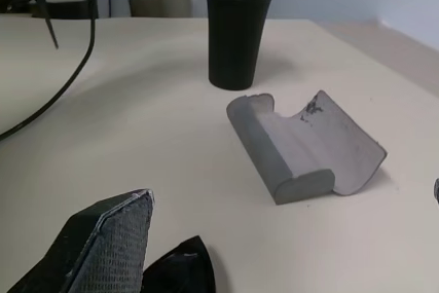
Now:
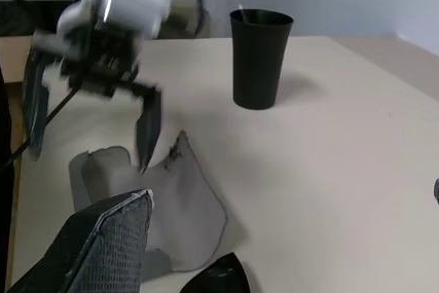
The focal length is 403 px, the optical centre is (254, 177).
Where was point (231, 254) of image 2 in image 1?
[196, 237]
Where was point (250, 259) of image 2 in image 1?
[217, 243]
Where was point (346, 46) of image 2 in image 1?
[329, 30]
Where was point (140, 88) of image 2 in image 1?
moved
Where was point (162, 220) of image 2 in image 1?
hidden
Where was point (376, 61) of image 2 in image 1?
[359, 45]
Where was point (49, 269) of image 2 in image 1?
on the gripper
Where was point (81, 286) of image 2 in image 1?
on the gripper
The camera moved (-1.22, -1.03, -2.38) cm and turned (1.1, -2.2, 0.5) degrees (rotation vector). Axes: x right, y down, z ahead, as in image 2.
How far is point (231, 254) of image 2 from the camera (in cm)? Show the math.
In image 1: (196, 237)
Lens distortion: small
Without the rotation = (196, 237) rotated by (-1.1, 2.2, -0.5) degrees = (212, 245)
Disparity in x = 212 - 231 = -19 px
Pixels from centre = 212 - 254 = -42 px
Depth = (focal length * move right - pixels from centre * move ahead) / disparity = (403 * (-1.22) - (-42) * (-2.38)) / (-19) = (-491.66 - 99.96) / (-19) = -591.62 / (-19) = 31.1 cm
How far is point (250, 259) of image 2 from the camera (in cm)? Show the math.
In image 1: (217, 243)
Lens distortion: small
Without the rotation = (217, 243) rotated by (-1.1, 2.2, -0.5) degrees = (233, 251)
Disparity in x = 233 - 250 = -17 px
Pixels from centre = 233 - 254 = -21 px
Depth = (focal length * move right - pixels from centre * move ahead) / disparity = (403 * (-1.22) - (-21) * (-2.38)) / (-17) = (-491.66 - 49.98) / (-17) = -541.64 / (-17) = 31.9 cm
